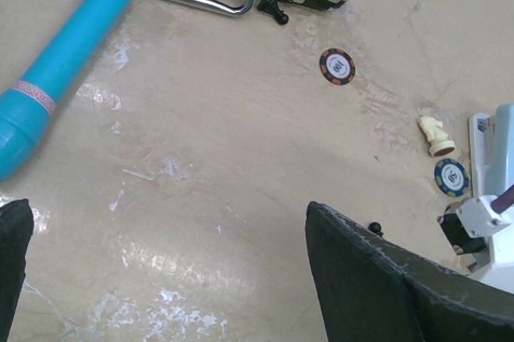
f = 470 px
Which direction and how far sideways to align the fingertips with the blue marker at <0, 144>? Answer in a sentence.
For the fingers to line up with the blue marker at <0, 144>, the hand should shift 12.5 cm left.
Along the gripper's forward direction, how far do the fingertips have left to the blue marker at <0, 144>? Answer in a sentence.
In the pointing direction, the distance still to close between the jaws and the blue marker at <0, 144> is 12.8 cm.
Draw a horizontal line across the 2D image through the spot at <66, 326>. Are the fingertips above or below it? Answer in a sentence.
In the 2D image, the fingertips are above the spot at <66, 326>.
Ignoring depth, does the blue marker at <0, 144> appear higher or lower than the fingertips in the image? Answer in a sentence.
The blue marker at <0, 144> is higher in the image.
